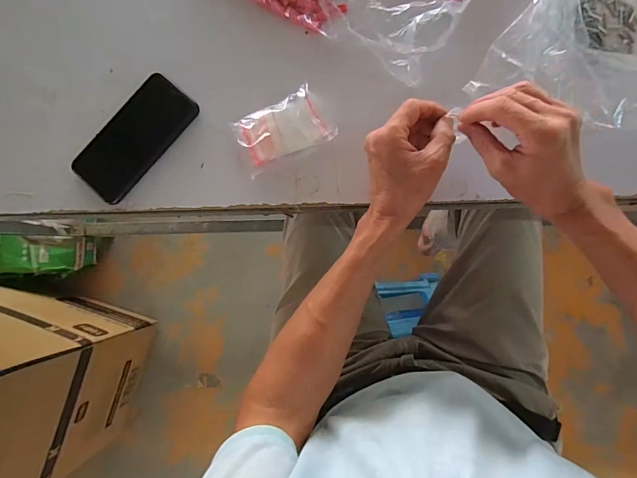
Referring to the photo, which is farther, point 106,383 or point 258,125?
point 106,383

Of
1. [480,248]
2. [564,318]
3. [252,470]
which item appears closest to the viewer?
[252,470]

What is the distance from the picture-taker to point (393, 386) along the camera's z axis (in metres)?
0.42

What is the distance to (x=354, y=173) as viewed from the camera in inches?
16.29

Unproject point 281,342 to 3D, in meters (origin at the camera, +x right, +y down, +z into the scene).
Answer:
(-0.035, 0.099, 0.354)

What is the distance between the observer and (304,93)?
0.39m

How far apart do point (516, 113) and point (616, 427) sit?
118.8cm

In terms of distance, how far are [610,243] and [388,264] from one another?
0.87 m

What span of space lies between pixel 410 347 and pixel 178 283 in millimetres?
1042

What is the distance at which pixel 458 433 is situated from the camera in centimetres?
30.7

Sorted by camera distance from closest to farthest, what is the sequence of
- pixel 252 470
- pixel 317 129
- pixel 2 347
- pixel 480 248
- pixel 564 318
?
1. pixel 252 470
2. pixel 317 129
3. pixel 480 248
4. pixel 2 347
5. pixel 564 318

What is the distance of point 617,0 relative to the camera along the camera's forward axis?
14.24 inches

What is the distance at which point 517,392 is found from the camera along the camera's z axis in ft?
1.43

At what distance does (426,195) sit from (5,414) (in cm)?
97.1

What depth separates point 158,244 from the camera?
1.31m

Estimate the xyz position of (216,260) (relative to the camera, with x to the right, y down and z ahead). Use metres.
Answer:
(-0.369, 0.074, 1.341)

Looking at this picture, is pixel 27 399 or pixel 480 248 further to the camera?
pixel 27 399

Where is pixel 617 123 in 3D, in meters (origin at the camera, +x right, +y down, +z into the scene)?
(0.315, -0.121, 0.337)

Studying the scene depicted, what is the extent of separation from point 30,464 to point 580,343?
1.50 metres

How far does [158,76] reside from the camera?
0.44 meters

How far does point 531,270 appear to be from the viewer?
475mm

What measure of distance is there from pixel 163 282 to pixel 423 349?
3.563 ft
